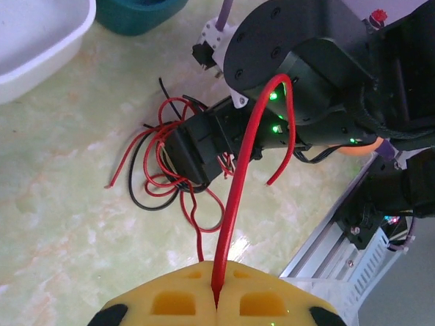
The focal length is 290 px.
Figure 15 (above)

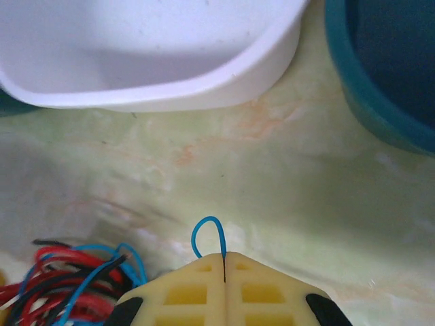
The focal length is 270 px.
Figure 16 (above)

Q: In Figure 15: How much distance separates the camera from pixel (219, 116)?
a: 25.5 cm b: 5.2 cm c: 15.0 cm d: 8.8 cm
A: a: 25.5 cm
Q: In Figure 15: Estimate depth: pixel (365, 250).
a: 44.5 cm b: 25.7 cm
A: a: 44.5 cm
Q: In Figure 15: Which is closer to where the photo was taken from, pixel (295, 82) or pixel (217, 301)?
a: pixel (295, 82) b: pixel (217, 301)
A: b: pixel (217, 301)
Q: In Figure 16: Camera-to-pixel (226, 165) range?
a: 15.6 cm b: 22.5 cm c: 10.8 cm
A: a: 15.6 cm
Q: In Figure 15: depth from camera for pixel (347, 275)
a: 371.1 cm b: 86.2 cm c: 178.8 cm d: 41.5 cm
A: d: 41.5 cm
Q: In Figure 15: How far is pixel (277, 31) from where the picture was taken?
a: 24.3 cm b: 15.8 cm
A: b: 15.8 cm
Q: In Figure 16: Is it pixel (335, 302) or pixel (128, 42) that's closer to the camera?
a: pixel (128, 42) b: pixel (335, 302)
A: b: pixel (335, 302)
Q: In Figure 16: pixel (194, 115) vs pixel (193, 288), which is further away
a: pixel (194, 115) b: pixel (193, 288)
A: a: pixel (194, 115)
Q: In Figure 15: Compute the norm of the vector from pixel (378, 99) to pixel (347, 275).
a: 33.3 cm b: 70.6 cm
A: a: 33.3 cm
